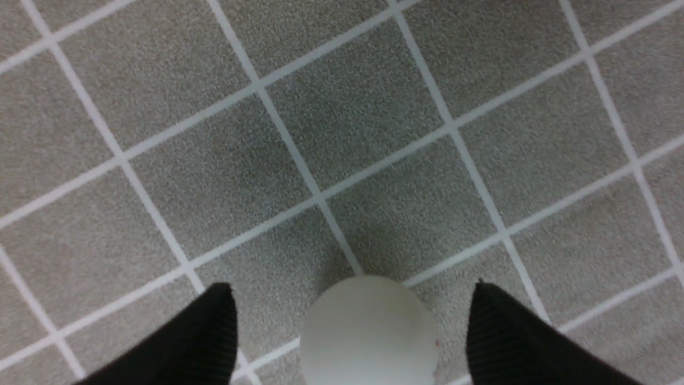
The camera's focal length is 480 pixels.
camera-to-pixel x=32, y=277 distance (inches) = 5.9
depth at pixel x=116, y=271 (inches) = 5.9
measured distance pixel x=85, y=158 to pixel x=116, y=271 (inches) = 1.4
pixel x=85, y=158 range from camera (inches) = 5.8
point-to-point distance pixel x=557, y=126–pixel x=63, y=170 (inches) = 6.0
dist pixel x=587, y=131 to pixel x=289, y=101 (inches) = 3.7
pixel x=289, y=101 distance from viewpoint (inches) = 5.8
